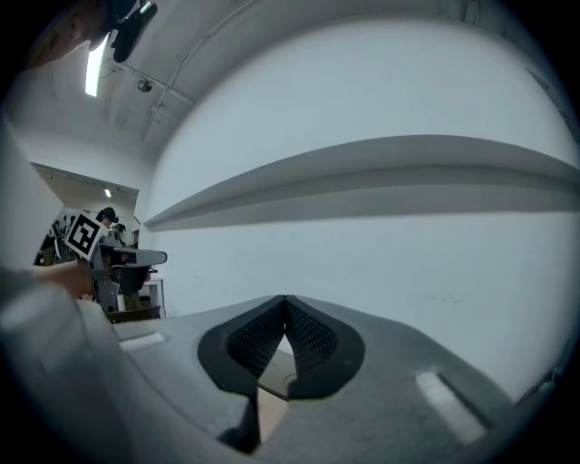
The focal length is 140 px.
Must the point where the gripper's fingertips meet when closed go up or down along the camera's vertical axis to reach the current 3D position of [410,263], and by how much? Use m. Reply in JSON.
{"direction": "down", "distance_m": 0.048}

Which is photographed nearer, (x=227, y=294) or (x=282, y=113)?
(x=282, y=113)

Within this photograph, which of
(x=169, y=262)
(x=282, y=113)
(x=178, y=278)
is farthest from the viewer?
(x=169, y=262)

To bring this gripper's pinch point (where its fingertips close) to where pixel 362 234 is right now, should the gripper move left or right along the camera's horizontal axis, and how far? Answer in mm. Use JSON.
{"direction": "right", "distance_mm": 242}

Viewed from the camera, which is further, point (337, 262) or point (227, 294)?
point (227, 294)

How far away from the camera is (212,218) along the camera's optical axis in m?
0.806

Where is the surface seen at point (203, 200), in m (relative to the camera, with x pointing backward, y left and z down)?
(-0.762, 0.533, -0.181)

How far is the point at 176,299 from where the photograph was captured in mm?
1035

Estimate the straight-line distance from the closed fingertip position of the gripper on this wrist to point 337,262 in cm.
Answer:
37.2

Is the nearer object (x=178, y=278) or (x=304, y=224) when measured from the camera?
(x=304, y=224)

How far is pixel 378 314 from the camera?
34.6 cm

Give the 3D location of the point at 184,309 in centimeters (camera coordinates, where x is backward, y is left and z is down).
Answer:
(-93.3, 92.5, 70.4)

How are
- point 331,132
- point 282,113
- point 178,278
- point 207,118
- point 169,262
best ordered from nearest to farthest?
1. point 331,132
2. point 282,113
3. point 207,118
4. point 178,278
5. point 169,262

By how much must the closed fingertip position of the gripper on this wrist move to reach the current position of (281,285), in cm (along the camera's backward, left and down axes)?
(-41.4, 2.4, 16.6)

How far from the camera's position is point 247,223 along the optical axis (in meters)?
0.644

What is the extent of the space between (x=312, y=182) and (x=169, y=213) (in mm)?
1365

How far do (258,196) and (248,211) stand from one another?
91 mm

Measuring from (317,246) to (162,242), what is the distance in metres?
1.937

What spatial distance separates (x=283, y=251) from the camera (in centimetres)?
53.5

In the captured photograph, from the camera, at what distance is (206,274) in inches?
30.76

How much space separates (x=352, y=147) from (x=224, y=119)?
0.773 m

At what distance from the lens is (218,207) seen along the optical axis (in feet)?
2.569

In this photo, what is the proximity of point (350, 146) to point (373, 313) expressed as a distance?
1.623ft

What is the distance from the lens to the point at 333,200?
1.524ft

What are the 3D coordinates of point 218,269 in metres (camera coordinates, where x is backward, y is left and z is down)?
(-0.719, 0.403, 0.228)

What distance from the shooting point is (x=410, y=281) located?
31.7 cm

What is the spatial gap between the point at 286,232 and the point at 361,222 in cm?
27.5
